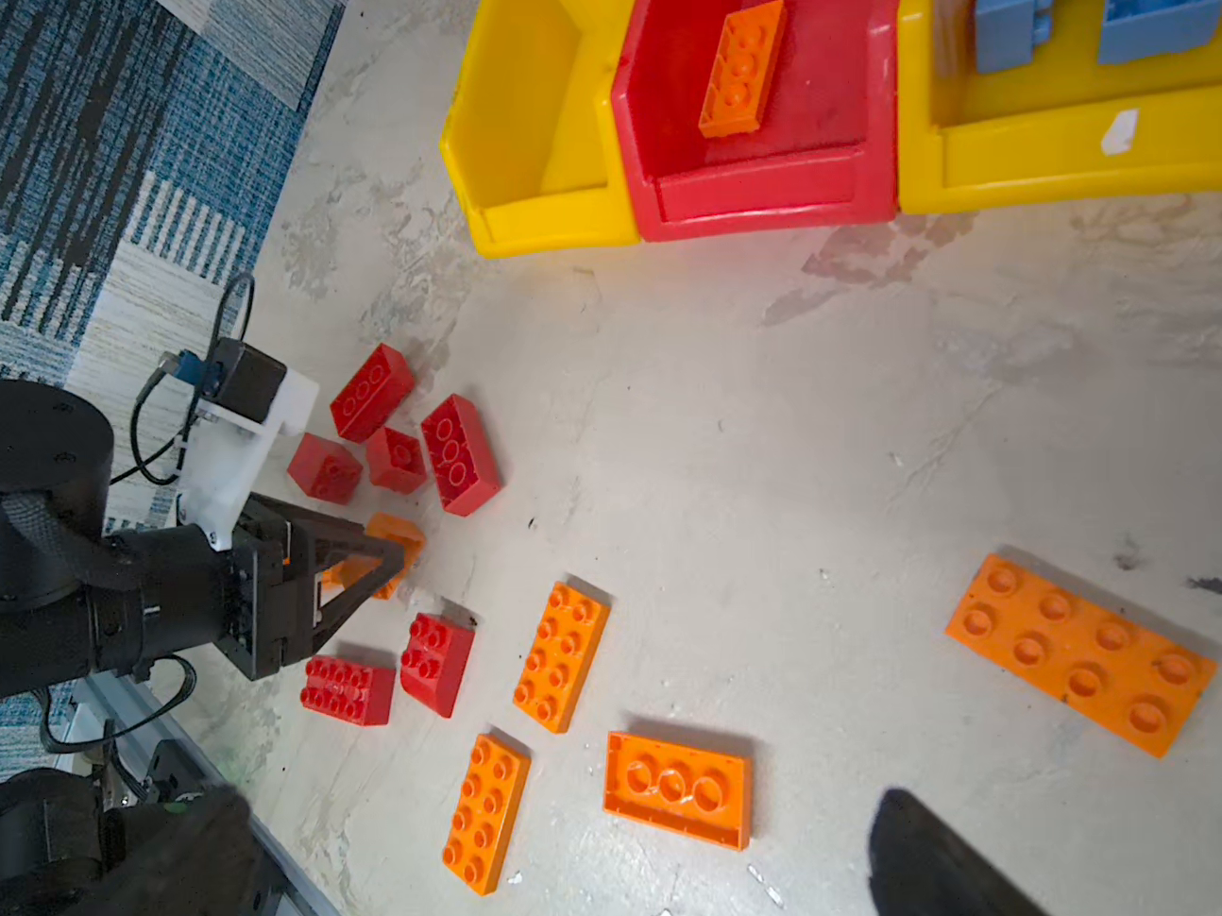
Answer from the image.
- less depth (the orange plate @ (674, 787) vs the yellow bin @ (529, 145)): orange plate
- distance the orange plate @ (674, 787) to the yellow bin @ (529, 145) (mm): 358
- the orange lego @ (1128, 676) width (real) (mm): 32
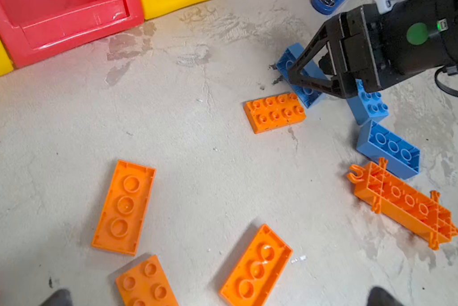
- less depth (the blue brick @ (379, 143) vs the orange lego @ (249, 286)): orange lego
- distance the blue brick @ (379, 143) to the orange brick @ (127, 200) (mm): 264
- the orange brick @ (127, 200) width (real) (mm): 31
